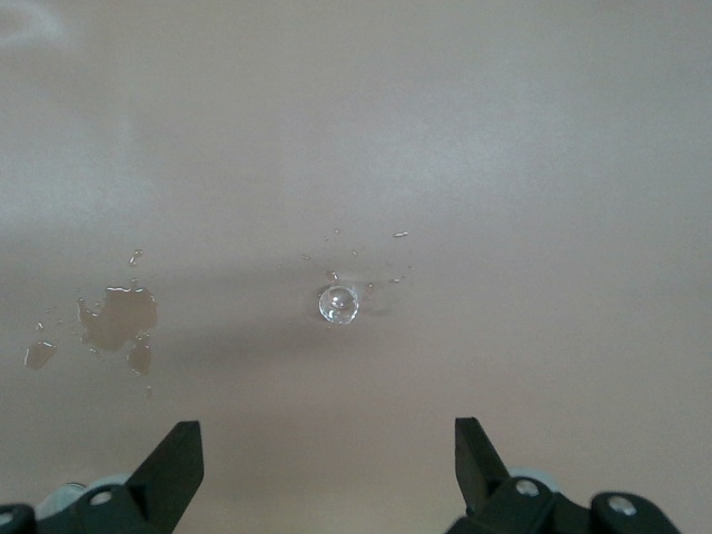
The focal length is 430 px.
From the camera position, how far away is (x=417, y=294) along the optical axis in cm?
62.0

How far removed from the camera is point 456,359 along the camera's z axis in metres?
0.63

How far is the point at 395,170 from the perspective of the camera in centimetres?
59.8

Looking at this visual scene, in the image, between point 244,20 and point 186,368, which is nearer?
point 244,20

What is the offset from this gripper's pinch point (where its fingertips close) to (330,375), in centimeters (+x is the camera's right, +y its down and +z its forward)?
(-3.0, 9.9, 47.7)

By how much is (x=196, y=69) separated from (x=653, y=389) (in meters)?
0.80

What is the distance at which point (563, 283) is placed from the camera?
0.61 meters

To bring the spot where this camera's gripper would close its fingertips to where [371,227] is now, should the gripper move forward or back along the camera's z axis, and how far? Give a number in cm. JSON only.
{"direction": "forward", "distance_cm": 44.6}

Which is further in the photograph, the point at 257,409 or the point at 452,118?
the point at 257,409

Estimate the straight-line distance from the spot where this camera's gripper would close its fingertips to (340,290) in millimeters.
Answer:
461

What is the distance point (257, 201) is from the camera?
60.9cm

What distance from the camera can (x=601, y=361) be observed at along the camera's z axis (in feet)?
2.06

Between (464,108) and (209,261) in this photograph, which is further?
(209,261)

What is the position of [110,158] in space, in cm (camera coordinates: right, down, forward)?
(-35.2, -15.6, 60.6)

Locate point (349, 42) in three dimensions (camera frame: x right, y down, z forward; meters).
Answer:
(-0.012, -0.304, 0.577)

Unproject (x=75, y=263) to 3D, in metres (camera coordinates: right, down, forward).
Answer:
(-0.418, -0.008, 0.629)

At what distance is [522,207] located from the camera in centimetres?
59.9

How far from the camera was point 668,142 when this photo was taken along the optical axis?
0.58 metres

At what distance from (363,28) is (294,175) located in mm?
216

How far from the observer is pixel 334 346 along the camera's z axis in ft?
2.08

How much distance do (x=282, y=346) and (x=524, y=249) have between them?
37.7 cm

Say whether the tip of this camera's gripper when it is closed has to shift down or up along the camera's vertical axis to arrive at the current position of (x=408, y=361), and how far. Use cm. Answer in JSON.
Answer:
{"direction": "down", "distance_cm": 7.6}

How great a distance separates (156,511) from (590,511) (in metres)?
0.11

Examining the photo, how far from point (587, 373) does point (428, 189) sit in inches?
14.10

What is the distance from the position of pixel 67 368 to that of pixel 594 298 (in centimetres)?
79.3
